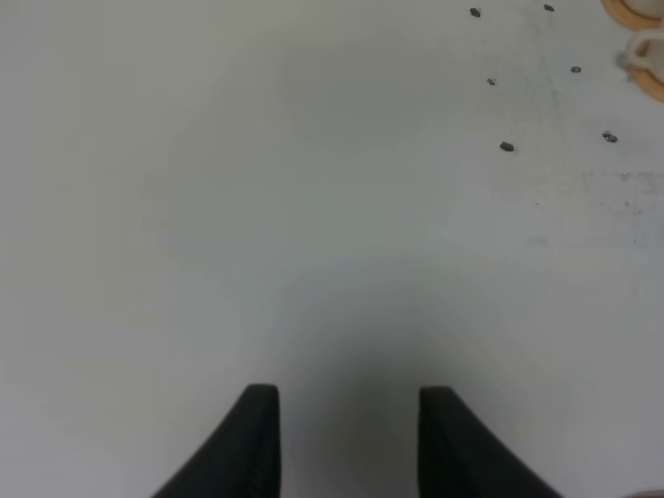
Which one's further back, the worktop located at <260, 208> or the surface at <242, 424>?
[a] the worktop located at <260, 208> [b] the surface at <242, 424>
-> [a] the worktop located at <260, 208>
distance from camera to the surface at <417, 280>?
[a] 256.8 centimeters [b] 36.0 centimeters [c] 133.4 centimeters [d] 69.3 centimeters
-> [b] 36.0 centimeters
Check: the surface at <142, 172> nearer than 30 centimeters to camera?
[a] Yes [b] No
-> [b] No
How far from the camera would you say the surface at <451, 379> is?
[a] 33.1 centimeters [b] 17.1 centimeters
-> [a] 33.1 centimeters
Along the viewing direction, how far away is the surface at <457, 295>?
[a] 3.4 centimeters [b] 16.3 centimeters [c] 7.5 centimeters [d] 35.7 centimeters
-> [d] 35.7 centimeters
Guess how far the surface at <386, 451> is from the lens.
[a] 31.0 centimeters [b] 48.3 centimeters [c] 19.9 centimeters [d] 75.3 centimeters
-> [a] 31.0 centimeters
